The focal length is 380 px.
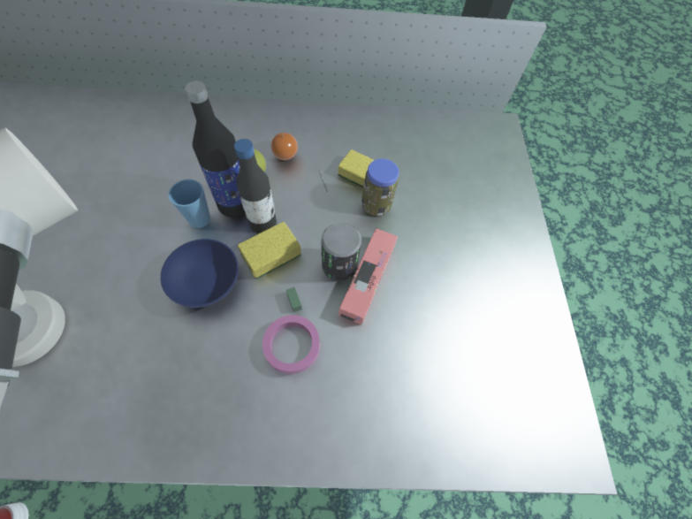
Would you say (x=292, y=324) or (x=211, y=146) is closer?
(x=211, y=146)

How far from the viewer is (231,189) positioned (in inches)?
29.93

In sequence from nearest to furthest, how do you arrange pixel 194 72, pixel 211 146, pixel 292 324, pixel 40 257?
1. pixel 211 146
2. pixel 292 324
3. pixel 40 257
4. pixel 194 72

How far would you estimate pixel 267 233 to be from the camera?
0.777 m

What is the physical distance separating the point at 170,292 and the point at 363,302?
1.195ft

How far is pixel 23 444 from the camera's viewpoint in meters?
0.618

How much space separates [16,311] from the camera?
629 millimetres

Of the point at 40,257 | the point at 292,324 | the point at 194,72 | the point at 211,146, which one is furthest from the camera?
the point at 194,72

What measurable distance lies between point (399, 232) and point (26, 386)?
74.6 centimetres

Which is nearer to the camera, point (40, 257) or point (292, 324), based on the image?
point (292, 324)

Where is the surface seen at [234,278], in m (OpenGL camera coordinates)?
(-0.217, -0.036, -0.745)

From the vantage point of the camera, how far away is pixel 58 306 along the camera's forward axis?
27.96 inches

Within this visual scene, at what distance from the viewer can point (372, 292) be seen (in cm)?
73.2

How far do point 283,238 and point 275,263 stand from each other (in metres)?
0.054

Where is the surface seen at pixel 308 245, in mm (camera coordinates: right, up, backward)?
(-79, 30, -817)

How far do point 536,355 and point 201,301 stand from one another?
2.124 feet

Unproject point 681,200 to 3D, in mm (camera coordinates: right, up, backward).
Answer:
(1887, 332, -2155)

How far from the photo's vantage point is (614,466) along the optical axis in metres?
1.503

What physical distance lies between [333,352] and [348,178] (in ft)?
1.333

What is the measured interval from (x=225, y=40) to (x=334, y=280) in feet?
2.295

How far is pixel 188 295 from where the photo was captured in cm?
74.2

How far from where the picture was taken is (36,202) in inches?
15.21
